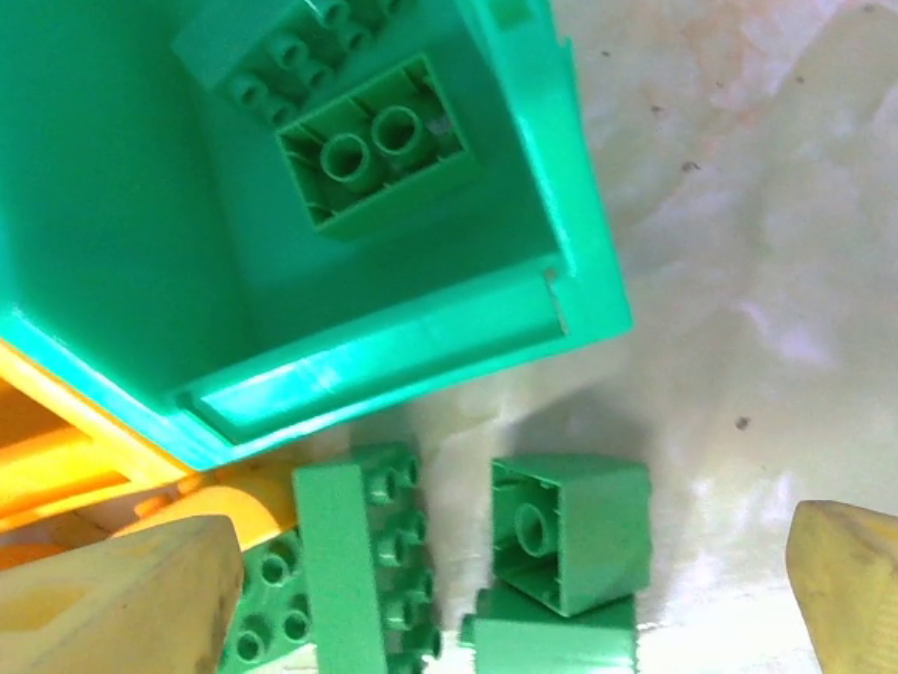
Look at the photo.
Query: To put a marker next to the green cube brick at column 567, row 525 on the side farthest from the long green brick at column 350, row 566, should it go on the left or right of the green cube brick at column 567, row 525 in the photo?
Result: right
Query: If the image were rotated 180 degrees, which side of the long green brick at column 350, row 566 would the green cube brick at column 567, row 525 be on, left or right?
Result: left
